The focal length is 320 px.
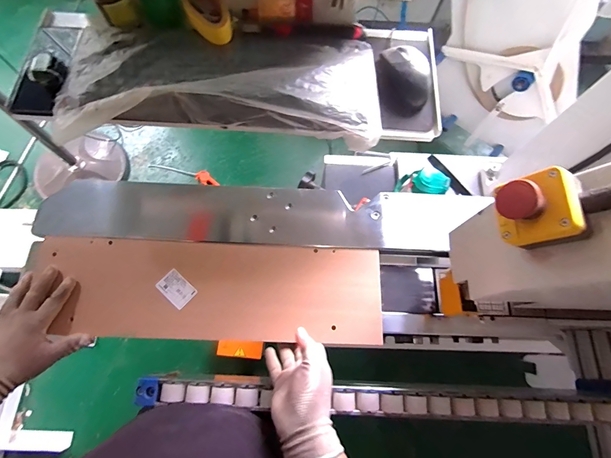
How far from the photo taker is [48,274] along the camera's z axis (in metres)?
0.507

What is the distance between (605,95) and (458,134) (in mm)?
1091

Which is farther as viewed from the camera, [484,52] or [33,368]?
[484,52]

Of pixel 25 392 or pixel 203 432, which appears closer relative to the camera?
pixel 203 432

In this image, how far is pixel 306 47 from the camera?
48.8cm

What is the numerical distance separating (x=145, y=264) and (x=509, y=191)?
20.75 inches

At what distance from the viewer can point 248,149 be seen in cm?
164.4

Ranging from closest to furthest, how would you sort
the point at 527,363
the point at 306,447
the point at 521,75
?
the point at 306,447, the point at 527,363, the point at 521,75

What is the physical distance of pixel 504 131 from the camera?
148.6cm

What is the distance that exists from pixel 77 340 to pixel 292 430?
0.352 meters

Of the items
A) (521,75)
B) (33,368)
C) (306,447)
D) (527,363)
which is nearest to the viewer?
(306,447)

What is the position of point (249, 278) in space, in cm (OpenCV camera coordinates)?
(-9.4, 8.4, 54.1)

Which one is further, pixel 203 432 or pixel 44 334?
pixel 44 334

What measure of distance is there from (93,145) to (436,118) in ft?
5.687

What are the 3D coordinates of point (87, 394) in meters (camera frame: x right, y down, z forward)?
(-0.869, 0.660, 1.284)

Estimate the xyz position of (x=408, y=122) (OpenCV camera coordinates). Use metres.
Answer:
(0.155, -0.161, 0.486)

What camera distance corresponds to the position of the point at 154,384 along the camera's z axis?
50.8 cm

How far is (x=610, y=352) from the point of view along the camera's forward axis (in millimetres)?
666

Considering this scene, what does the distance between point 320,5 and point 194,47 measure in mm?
218

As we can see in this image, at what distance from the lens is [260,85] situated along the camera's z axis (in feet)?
1.373

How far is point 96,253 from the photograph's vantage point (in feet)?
1.758

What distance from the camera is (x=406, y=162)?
102.3 centimetres

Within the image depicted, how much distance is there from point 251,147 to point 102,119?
48.68 inches
